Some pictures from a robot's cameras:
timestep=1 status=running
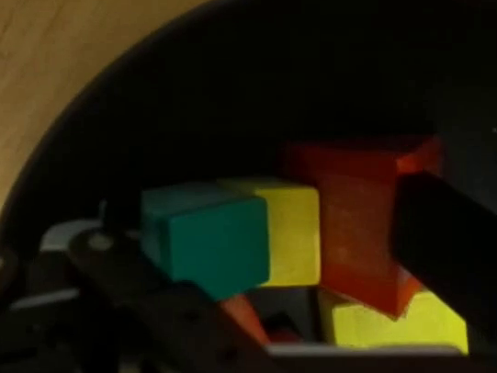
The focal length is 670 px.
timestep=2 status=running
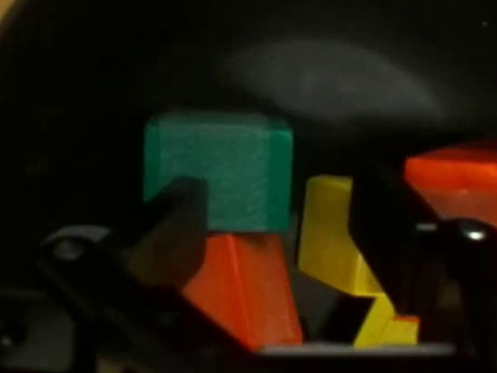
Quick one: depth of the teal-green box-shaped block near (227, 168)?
16.6cm
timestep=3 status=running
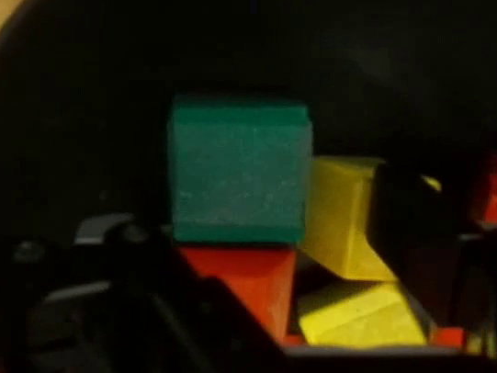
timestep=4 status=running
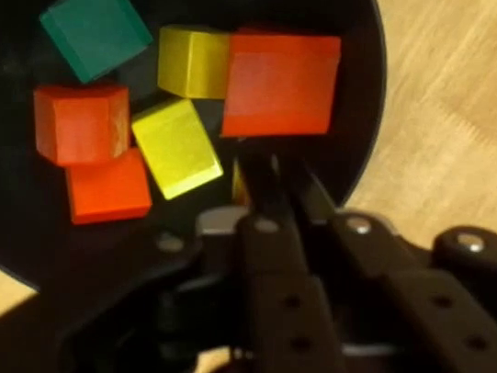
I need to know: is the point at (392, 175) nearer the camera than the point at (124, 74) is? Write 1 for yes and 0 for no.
0
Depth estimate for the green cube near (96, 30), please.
25.2cm
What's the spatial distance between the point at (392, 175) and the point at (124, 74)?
13.9cm
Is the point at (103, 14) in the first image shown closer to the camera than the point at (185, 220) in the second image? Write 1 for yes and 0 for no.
0
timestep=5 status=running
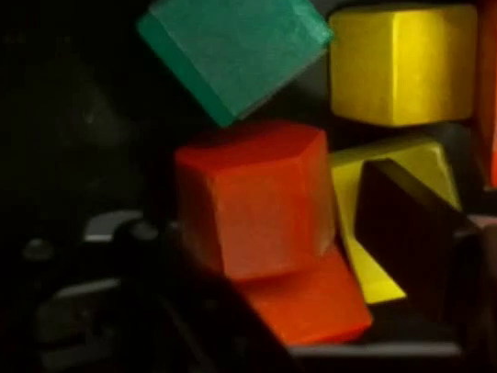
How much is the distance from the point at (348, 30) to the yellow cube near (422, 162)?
3.7cm
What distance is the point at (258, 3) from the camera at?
14.7cm
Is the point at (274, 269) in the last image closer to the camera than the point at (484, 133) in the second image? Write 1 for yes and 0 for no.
1
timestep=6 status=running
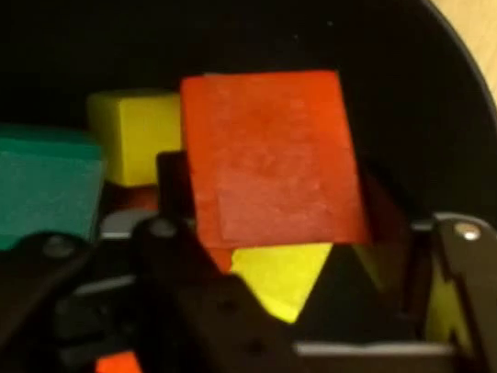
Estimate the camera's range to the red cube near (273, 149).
15.7cm
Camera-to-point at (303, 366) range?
8.4cm
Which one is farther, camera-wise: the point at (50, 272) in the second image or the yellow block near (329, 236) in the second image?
the yellow block near (329, 236) in the second image
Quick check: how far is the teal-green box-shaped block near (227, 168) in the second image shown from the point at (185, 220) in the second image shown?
2.2cm
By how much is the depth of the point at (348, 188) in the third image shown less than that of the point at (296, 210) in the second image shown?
2.6cm
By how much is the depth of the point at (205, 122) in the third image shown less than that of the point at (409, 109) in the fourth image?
16.9cm
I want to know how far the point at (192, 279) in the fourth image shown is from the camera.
11.8cm
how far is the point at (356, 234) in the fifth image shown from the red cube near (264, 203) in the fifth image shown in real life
4.6cm
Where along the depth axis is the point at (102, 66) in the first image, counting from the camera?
19.5cm
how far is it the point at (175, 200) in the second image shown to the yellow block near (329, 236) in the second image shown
5.5cm
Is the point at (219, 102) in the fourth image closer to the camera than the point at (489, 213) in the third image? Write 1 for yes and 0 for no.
0
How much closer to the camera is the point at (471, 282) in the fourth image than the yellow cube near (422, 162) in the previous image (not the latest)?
4.9cm
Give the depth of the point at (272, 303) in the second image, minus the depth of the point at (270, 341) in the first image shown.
-3.3cm
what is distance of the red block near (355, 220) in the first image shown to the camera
17.5cm
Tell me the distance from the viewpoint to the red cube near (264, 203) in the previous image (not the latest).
14.0cm
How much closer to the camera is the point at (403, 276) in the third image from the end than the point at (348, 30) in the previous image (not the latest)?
6.0cm
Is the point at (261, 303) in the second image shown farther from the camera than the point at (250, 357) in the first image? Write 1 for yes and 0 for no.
1
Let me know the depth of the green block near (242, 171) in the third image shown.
16.1cm
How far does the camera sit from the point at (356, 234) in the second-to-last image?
17.8cm
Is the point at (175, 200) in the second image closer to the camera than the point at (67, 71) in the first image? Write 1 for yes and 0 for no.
1
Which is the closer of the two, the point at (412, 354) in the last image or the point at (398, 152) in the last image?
the point at (412, 354) in the last image
